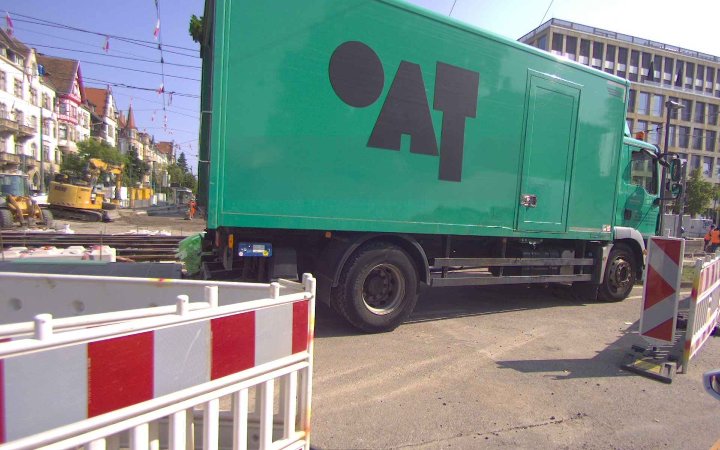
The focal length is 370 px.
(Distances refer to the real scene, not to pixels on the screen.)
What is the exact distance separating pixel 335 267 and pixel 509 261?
108 inches

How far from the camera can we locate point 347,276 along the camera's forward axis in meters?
3.99

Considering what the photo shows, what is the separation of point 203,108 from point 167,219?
3127 centimetres

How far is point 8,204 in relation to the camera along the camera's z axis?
18737 mm

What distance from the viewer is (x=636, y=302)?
391cm

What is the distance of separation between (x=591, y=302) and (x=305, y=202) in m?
5.20

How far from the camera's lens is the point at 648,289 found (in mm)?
3912

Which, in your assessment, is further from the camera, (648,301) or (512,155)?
(512,155)

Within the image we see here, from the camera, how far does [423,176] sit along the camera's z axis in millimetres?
4412

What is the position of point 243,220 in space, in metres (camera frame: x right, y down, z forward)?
(-1.15, -0.06, 3.58)

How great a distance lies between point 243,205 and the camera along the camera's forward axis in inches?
140

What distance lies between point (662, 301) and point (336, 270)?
135 inches

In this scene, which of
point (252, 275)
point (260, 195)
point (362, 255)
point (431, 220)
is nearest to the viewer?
point (260, 195)

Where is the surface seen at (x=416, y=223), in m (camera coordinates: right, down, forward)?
(0.65, -0.05, 4.46)

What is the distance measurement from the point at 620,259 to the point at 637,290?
351 mm

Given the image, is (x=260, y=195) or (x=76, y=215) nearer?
(x=260, y=195)

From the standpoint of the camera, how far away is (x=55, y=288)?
362 cm

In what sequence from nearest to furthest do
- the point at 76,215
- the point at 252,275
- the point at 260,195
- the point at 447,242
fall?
the point at 260,195 < the point at 252,275 < the point at 447,242 < the point at 76,215

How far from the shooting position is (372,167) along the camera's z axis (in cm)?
410

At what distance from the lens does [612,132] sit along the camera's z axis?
5.93 metres

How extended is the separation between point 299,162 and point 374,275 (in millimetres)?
1626

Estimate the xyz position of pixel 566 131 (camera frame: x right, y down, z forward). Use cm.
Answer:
(303, -137, 550)
